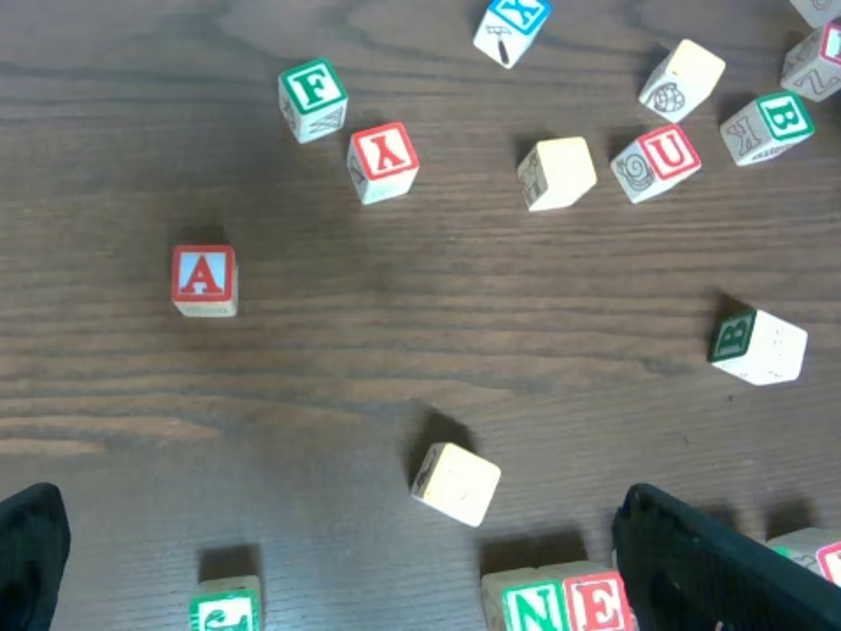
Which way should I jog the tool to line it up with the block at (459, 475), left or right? Right, I think.
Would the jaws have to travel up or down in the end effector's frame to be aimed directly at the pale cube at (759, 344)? The gripper should go down.
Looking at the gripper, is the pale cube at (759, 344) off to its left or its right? I'm going with right.
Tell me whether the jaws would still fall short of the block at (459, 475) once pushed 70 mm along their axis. Yes
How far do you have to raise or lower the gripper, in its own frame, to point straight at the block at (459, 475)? Move 117 mm down.
